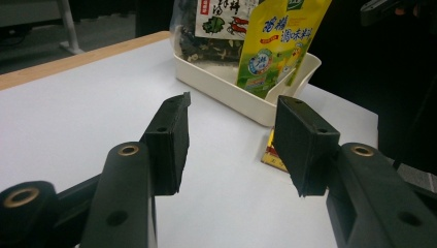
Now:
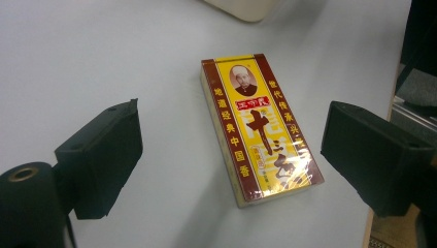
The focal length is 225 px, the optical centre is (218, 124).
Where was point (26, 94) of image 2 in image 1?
hidden
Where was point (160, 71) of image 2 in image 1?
[210, 158]
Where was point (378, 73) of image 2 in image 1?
hidden
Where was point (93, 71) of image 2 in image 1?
hidden
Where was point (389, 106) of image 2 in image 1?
hidden
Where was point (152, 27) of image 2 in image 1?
[201, 126]
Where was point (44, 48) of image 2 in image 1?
[133, 137]
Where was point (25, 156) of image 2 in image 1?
hidden
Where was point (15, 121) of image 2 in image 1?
hidden
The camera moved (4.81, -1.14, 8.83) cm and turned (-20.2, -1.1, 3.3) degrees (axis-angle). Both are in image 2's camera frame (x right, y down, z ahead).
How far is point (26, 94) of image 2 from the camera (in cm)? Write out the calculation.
Match in image 1: hidden, so can't triangulate
Estimated depth ≈ 17.7 cm
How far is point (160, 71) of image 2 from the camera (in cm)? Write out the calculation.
Match in image 1: (210, 158)
Lens distortion: small
Corrected for the turn = (210, 158) rotated by (20.2, 1.1, -3.3) degrees = (214, 78)
Disparity in x = 214 − 160 = 54 px
Pixels from centre = 214 − 218 = -4 px
Depth = (focal length × move right − pixels from centre × move ahead) / disparity = (225 × 4.81 − (-4) × 8.83) / 54 = (1082.25 − (-35.32)) / 54 = 1117.57 / 54 = 20.7 cm
